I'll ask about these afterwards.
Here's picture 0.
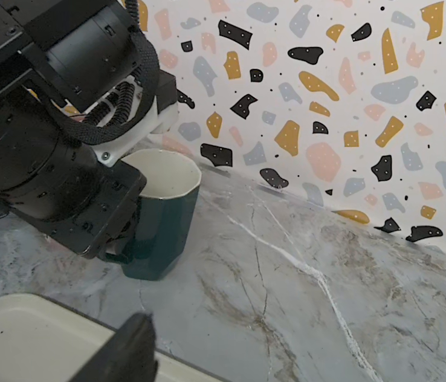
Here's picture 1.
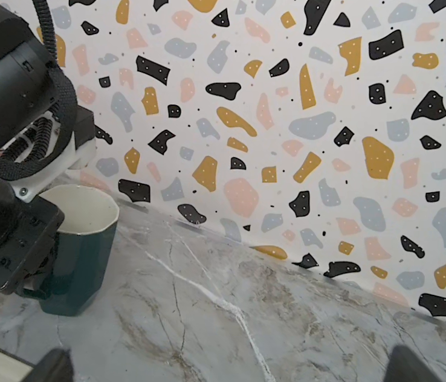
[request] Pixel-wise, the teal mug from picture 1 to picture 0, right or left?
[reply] right
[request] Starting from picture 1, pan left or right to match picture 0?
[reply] left
